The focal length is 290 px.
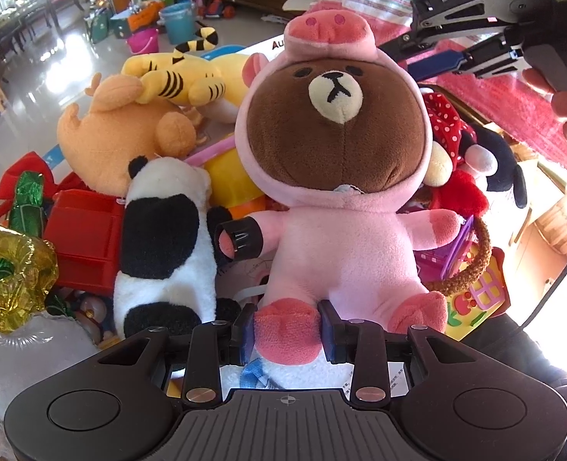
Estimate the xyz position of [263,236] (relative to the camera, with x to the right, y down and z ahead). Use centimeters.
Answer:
(-1.2, 0.4, 18.0)

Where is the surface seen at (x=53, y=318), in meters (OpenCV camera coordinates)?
(-0.145, 0.053, 0.132)

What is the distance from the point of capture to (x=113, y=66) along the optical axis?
1341 millimetres

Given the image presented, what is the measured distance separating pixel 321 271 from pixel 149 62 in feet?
0.945

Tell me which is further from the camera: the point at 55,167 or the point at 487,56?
the point at 55,167

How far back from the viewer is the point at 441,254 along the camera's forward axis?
7.91 inches

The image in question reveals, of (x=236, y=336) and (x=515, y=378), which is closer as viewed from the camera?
(x=515, y=378)

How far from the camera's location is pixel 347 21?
0.146m

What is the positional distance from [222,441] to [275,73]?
0.631 ft

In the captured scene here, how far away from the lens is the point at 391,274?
6.38 inches

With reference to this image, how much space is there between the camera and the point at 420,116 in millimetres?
156

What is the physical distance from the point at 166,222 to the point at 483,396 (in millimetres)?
190

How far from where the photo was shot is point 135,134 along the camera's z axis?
8.86 inches

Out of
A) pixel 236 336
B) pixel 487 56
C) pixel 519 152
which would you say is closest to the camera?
pixel 236 336

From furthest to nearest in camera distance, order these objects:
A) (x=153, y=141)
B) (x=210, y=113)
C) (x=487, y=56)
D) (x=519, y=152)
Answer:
(x=519, y=152), (x=210, y=113), (x=153, y=141), (x=487, y=56)

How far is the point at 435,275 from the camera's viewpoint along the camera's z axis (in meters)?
0.201

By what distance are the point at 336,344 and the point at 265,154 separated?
0.122 metres

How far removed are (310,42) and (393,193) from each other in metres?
0.109

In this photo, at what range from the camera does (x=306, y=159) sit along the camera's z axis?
0.169 meters

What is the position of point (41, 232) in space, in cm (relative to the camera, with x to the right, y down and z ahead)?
(-21.7, 0.0, 19.0)

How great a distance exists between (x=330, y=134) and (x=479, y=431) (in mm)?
159

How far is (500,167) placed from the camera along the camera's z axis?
24.1 cm

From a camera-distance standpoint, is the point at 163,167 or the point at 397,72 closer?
the point at 397,72
